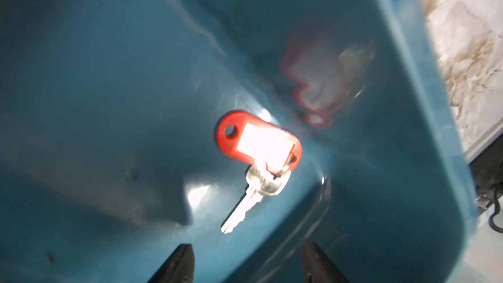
Image up/down needed from the gripper axis for the red-tagged key near (x=252, y=140):
Up.
offset from gripper axis to the silver key near (x=263, y=186):
8 millimeters right, 21 millimeters up.
the silver key near (x=263, y=186) z distance from camera:
106 millimeters.
